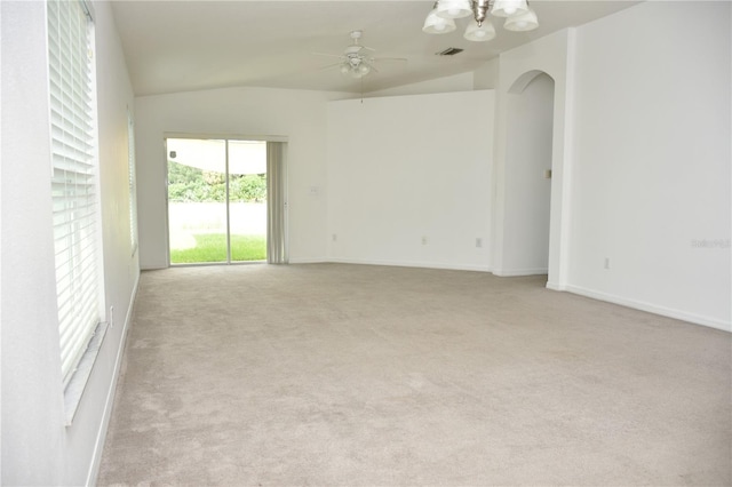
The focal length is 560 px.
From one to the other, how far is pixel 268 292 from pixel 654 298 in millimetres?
4271

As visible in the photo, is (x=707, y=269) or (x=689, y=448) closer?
(x=689, y=448)

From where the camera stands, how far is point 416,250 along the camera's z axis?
29.8ft

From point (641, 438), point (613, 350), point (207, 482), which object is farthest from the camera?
point (613, 350)

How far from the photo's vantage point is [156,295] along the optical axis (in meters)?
6.58

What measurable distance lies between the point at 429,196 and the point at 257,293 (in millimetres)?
3496

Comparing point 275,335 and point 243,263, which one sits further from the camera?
point 243,263

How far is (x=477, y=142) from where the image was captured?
8508mm

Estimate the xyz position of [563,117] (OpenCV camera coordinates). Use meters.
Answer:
(2.37, -1.52, 6.68)

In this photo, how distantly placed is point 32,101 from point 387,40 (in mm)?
5771

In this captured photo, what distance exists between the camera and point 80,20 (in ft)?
8.66

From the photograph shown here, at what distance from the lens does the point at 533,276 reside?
320 inches

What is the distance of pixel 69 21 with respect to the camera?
7.33 ft

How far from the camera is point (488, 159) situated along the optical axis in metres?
8.45

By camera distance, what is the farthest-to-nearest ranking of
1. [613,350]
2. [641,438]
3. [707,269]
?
1. [707,269]
2. [613,350]
3. [641,438]

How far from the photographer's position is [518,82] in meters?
7.66

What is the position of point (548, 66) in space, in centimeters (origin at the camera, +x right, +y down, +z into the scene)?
(228, -220, 693)

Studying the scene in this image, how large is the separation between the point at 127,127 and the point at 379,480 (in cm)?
516

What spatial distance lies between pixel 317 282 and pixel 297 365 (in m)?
3.58

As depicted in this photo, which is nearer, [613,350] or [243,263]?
[613,350]

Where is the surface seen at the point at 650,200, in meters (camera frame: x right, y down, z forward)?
(2.89, -0.44, 5.64)

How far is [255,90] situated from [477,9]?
5.39 metres

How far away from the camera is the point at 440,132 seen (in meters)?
8.75
